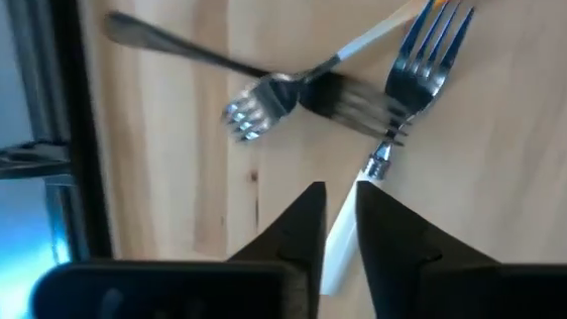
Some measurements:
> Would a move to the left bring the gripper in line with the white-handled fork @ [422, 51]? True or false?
false
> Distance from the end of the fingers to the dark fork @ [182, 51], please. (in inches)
approximately 4.7 inches
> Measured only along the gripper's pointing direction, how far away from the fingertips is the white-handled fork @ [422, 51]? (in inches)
approximately 1.8 inches
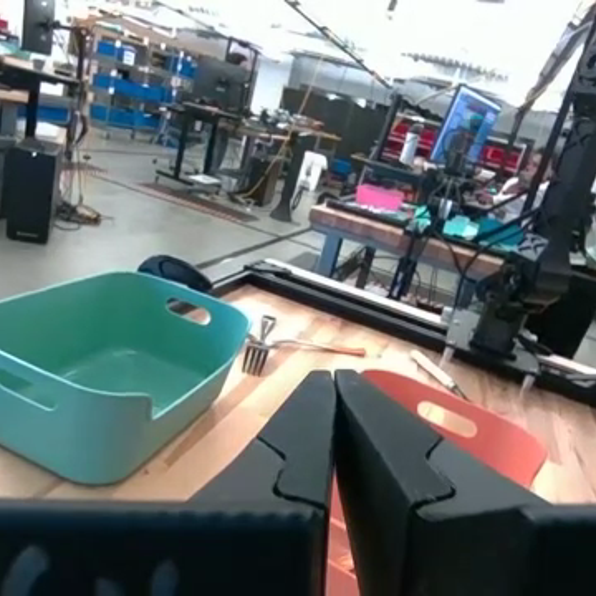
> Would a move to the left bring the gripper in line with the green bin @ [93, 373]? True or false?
true
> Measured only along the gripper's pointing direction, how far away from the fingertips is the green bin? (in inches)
approximately 12.7 inches
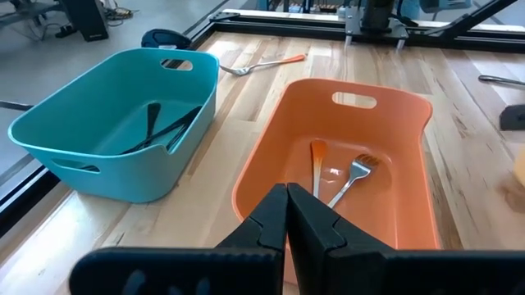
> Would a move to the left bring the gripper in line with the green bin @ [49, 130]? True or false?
true
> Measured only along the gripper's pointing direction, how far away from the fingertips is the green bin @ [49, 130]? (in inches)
approximately 6.4 inches
